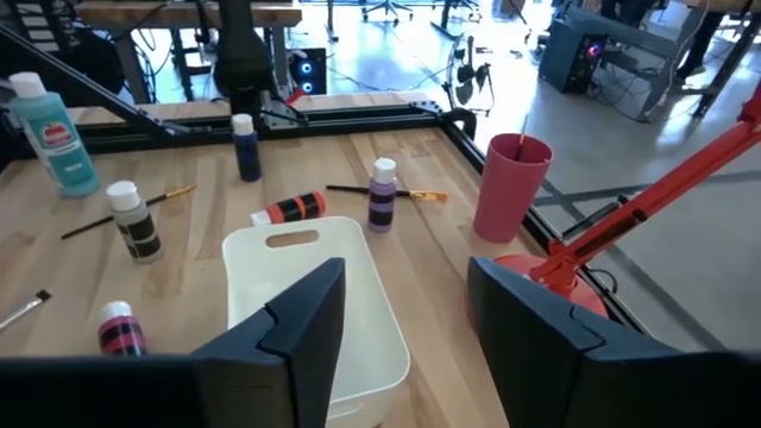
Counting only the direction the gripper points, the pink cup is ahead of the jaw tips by 0.34 m.
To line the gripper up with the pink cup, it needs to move 0.15 m to the right.
